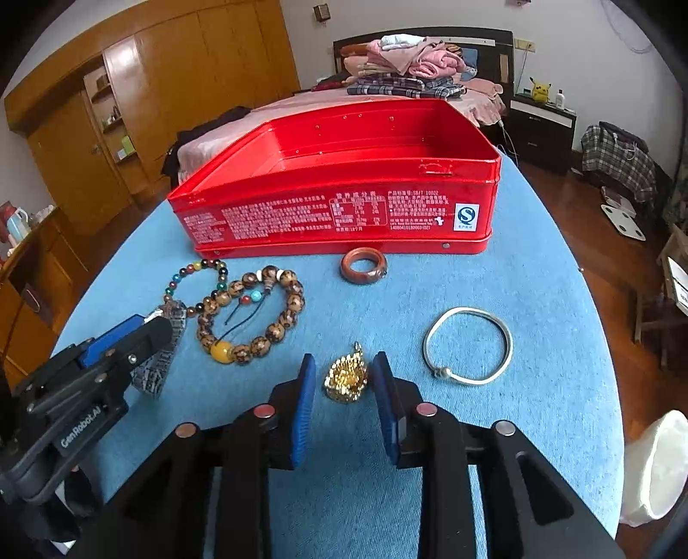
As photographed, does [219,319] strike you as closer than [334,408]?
No

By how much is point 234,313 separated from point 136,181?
3346 millimetres

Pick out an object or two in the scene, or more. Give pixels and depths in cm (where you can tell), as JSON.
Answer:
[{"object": "gold pendant", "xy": [346, 379], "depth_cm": 11.8}, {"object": "brown ring", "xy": [363, 267]}, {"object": "white bin", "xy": [658, 469]}, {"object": "yellow bead", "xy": [222, 352], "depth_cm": 13.6}, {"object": "silver bangle", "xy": [469, 346]}, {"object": "multicolour bead bracelet", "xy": [196, 282]}]

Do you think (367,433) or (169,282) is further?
(169,282)

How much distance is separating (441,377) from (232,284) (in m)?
0.14

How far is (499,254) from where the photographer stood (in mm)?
159

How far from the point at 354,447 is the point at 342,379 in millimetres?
33

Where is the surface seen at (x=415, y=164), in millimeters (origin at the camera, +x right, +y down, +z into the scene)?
(37, -68, 124)

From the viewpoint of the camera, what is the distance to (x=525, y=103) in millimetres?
1066

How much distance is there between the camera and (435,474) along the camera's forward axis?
1.86 inches

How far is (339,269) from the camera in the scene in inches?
6.85

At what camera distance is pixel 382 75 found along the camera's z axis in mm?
1000

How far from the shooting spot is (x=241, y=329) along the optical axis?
6.15 inches

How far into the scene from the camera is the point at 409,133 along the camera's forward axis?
0.30m

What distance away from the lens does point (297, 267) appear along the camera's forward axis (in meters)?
0.18

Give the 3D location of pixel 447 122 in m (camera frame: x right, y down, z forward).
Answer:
(0.115, -0.188, 0.231)

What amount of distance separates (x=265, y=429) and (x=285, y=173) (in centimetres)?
13.2

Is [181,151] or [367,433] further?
[181,151]
